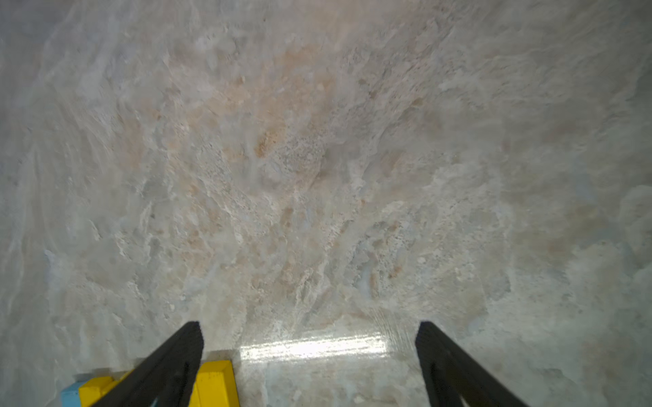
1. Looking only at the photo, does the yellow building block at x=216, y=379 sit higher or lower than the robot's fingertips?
In the photo, the yellow building block at x=216, y=379 appears lower than the robot's fingertips.
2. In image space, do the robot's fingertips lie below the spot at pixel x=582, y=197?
Yes.
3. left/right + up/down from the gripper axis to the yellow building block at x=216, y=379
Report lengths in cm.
Shift 8.6 centimetres left and 13.3 centimetres down.
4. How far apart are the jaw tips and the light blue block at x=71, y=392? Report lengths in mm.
322 millimetres from the fingertips.
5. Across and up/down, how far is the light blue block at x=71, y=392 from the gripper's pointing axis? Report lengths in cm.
The gripper should go 25.5 centimetres left and 18.5 centimetres down.
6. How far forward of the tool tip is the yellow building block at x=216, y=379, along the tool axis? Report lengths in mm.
53 millimetres more.
